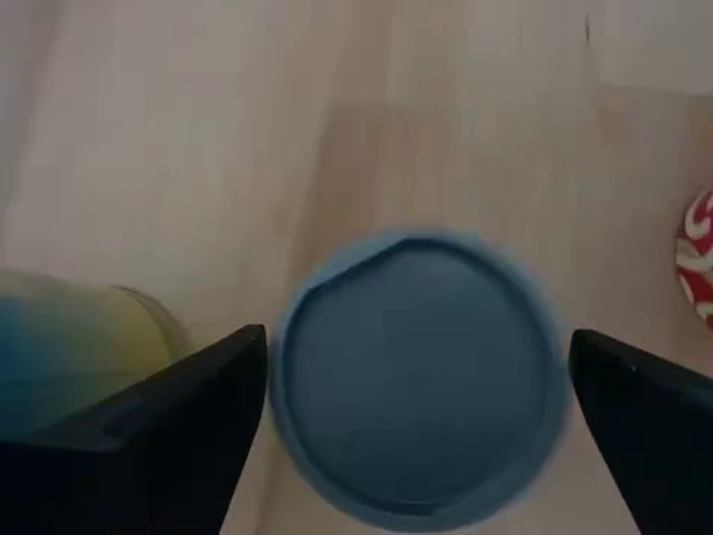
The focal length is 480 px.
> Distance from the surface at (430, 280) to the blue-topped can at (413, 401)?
2.7 cm.
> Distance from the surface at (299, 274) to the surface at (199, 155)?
5.8 cm.
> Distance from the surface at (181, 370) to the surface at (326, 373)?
3.5 cm.
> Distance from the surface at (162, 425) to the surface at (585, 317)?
13.8 cm.
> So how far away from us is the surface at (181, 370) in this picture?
8.2 cm.
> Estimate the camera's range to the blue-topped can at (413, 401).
10.6 cm.
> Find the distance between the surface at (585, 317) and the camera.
15.7 cm.
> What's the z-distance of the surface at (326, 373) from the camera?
10.8 cm.
